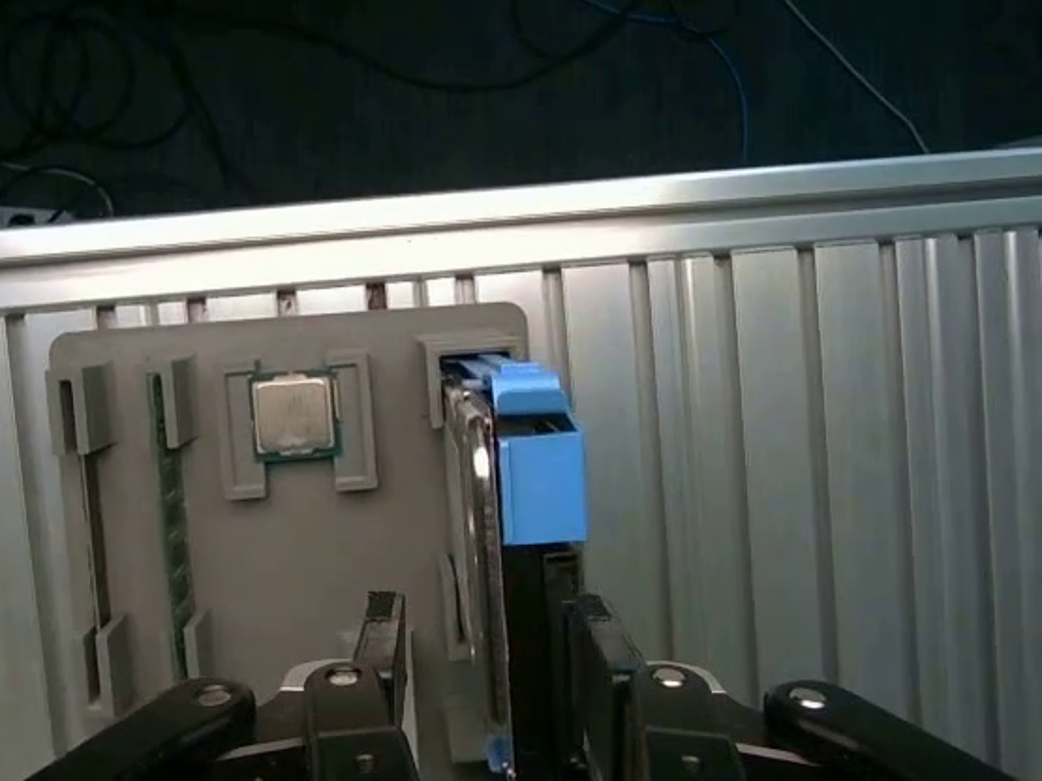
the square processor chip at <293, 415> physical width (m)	0.033
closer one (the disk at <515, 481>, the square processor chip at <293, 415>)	disk
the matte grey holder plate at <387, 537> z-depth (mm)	327
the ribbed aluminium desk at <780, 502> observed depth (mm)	346
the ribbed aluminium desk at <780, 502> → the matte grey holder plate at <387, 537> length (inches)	7.2
